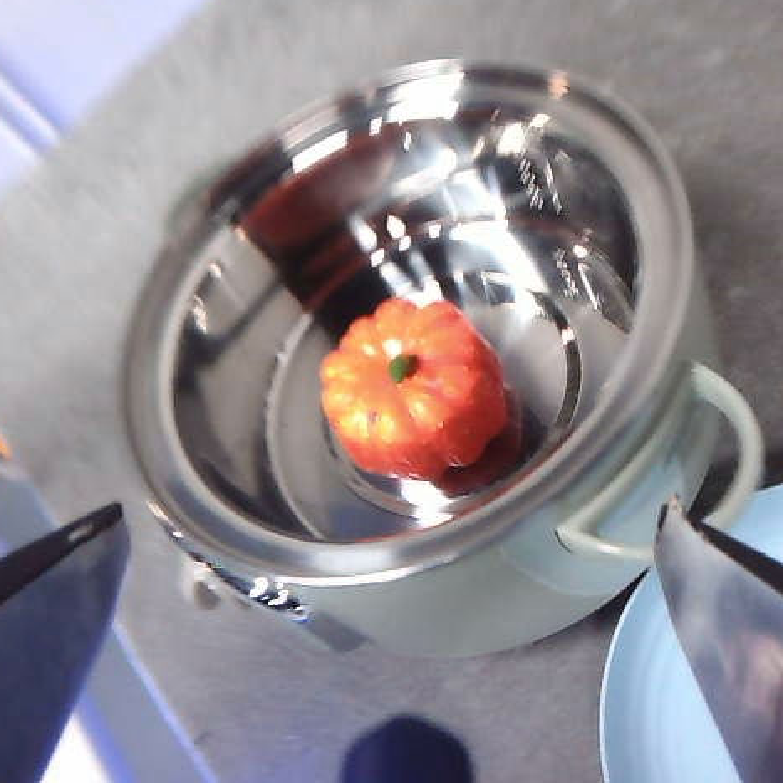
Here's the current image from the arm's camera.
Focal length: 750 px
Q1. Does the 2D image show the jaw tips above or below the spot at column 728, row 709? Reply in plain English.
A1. In the 2D image, the jaw tips are above the spot at column 728, row 709.

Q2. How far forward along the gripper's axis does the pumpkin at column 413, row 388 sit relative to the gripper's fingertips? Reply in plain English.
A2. In the pointing direction, the distance still to close between the jaws and the pumpkin at column 413, row 388 is 166 millimetres.

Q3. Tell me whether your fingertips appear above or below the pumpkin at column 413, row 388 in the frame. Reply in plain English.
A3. In the frame, the fingertips are below the pumpkin at column 413, row 388.

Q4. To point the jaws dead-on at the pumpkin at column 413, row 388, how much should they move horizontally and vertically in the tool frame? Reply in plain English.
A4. The in-plane displacement from the gripper axis to the pumpkin at column 413, row 388 amounts to 8 millimetres to the right and 41 millimetres down.

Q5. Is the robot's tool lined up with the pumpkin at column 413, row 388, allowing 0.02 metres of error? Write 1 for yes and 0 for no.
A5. 0

